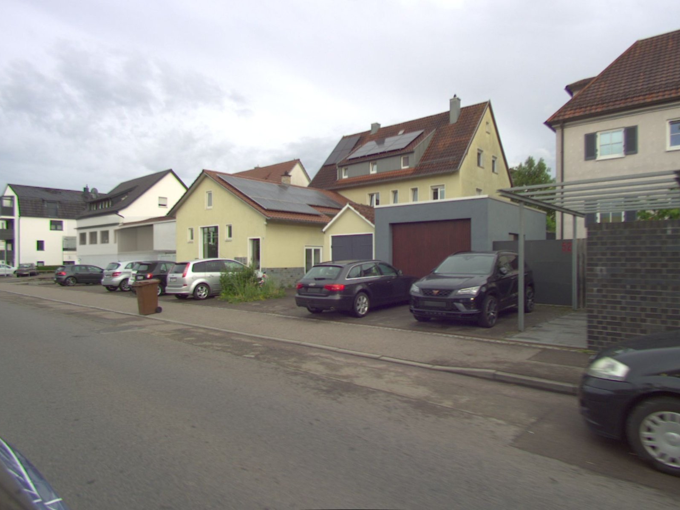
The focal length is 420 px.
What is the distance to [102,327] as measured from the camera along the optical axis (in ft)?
34.3

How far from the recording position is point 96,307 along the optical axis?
51.5 ft

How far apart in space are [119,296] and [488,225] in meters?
15.8

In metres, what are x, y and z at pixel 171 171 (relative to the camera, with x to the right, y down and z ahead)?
(-20.18, -9.77, 51.78)

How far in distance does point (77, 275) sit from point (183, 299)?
18524mm

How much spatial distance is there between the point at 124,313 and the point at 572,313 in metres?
13.0

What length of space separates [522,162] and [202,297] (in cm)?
3909

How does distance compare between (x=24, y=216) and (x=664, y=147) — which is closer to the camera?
(x=664, y=147)

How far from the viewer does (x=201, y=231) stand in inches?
1003

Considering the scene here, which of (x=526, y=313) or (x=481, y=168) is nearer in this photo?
(x=526, y=313)

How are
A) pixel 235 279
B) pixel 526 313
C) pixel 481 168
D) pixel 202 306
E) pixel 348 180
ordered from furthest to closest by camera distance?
pixel 348 180 → pixel 481 168 → pixel 235 279 → pixel 202 306 → pixel 526 313

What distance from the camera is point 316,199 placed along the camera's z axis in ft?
87.5

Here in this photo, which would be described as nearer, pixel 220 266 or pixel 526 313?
pixel 526 313

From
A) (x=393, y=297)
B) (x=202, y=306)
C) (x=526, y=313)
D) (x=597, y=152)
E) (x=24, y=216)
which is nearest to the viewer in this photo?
(x=526, y=313)

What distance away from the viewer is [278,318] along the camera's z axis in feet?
35.7

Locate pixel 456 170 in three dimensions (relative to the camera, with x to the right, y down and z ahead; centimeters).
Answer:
(724, -510, 2600)

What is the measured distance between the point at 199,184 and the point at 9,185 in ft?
175

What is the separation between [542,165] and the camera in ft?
139

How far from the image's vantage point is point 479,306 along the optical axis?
28.1 feet

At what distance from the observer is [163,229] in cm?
3190

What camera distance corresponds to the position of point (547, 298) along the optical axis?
40.0ft

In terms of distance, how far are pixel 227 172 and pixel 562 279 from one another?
773 inches

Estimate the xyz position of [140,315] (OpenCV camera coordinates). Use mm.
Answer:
(-6116, 1819, 13286)
